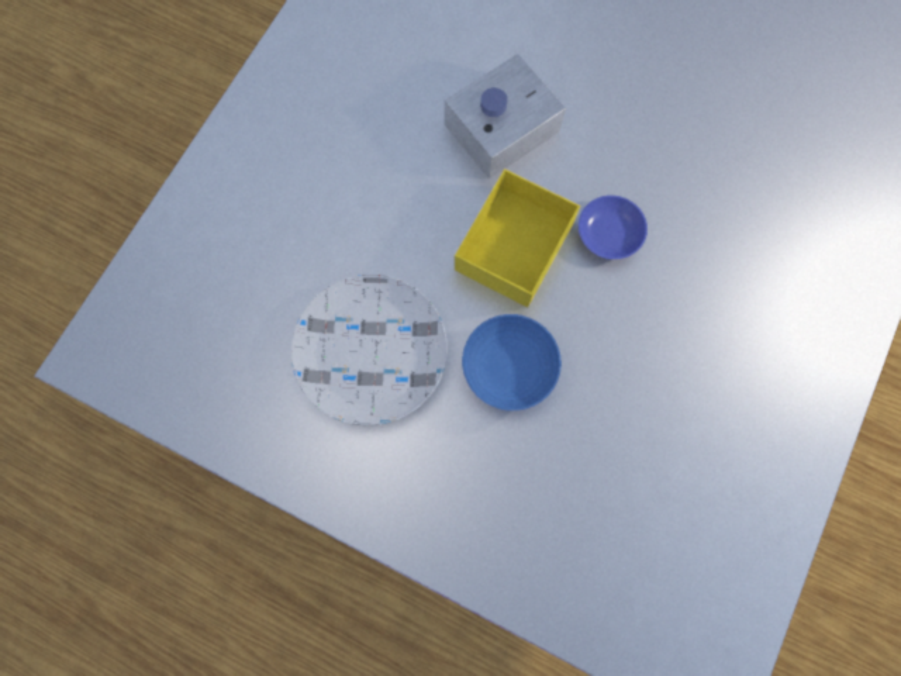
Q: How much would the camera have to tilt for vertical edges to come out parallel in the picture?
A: 75 deg
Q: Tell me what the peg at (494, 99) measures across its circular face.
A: 38 mm
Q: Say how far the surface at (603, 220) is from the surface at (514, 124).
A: 190 mm
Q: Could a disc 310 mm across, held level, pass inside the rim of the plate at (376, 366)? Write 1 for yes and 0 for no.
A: 0
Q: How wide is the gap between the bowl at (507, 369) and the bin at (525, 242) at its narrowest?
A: 24 mm
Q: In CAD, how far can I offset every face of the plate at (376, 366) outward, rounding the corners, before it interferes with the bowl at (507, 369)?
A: 23 mm
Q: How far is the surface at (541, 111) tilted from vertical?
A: 90 deg
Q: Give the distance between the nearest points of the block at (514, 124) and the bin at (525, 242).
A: 21 mm
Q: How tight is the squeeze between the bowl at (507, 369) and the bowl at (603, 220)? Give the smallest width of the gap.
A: 136 mm
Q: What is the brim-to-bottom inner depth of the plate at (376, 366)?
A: 20 mm
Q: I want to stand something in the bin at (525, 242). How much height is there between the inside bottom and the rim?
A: 55 mm
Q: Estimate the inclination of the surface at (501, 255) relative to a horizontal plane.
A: 0 deg
